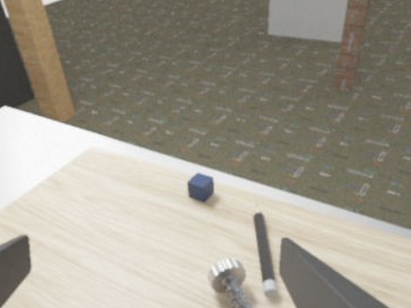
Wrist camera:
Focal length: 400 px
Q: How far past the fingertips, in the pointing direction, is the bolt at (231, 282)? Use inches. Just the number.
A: 5.2
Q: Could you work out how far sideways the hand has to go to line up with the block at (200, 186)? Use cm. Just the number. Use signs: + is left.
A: -2.6
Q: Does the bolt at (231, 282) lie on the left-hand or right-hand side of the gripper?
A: right
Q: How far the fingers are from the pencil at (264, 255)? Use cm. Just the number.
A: 19.4
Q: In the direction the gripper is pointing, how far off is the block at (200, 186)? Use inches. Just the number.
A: 9.5
